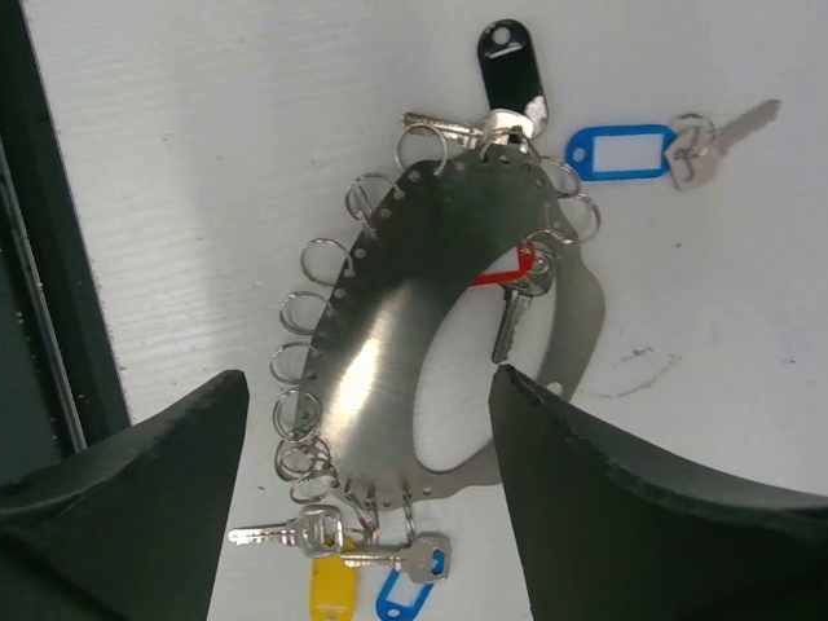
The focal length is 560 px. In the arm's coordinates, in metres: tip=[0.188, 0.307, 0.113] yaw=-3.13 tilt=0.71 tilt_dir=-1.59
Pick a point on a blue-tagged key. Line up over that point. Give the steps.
Blue-tagged key: at (612, 152)
Spot straight below the gripper: (365, 318)
Offset right in the picture ≈ 0.105 m
Offset up in the picture ≈ 0.071 m
Picture right, in the arm's axes = (cos(yaw), sin(yaw)) = (cos(-3.13), sin(-3.13)) = (-1.000, -0.012)
Picture up, in the arm's axes = (-sin(yaw), cos(yaw)) = (0.012, -1.000)
Move = offset right · picture right + offset up · picture up = 0.105 · (-1.000, -0.012) + 0.071 · (0.012, -1.000) = (-0.104, -0.072) m
Target = tip + move = (0.188, 0.307) + (-0.104, -0.072) = (0.084, 0.235) m
Distance to move = √((-0.104)² + (-0.072)²) = 0.126 m
Lined up already (within 0.02 m)? 0.126 ≥ 0.02, so no
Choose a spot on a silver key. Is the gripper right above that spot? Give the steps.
Silver key: at (312, 531)
Spot straight below the gripper: (365, 318)
Offset right in the picture ≈ -0.026 m
Offset up in the picture ≈ -0.104 m
Picture right, in the arm's axes = (cos(yaw), sin(yaw)) = (cos(-3.13), sin(-3.13)) = (-1.000, -0.012)
Picture up, in the arm's axes = (-sin(yaw), cos(yaw)) = (0.012, -1.000)
Move = offset right · picture right + offset up · picture up = -0.026 · (-1.000, -0.012) + (-0.104) · (0.012, -1.000) = (0.025, 0.104) m
Target = tip + move = (0.188, 0.307) + (0.025, 0.104) = (0.213, 0.411) m
Distance to move = √(0.025² + 0.104²) = 0.107 m
Lined up (within 0.02 m)? 0.107 ≥ 0.02, so no
